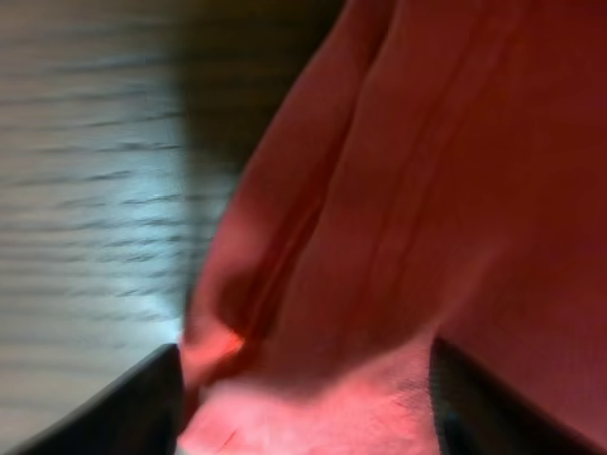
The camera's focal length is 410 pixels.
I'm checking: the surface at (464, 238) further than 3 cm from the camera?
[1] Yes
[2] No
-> [1]
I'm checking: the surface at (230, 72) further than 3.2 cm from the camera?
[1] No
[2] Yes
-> [2]
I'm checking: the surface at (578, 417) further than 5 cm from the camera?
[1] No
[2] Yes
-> [2]
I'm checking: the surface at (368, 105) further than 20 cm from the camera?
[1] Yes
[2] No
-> [2]
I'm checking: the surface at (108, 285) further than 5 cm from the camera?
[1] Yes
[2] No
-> [1]
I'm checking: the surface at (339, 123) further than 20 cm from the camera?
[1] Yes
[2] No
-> [2]
